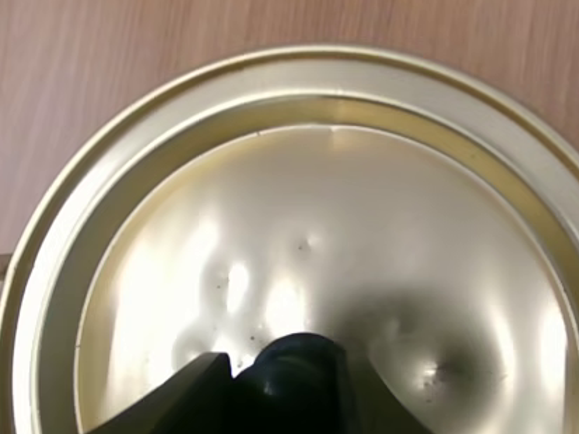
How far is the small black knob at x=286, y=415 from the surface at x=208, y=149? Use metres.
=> About 0.077 metres apart.
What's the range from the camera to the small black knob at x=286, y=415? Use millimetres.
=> About 113 millimetres.
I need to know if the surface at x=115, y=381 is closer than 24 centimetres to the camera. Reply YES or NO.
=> YES
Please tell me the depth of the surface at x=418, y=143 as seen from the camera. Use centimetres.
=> Approximately 14.0 centimetres.
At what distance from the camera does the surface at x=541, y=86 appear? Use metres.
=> It's 0.190 metres away.
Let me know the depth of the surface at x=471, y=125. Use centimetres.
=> It's roughly 12.9 centimetres from the lens.
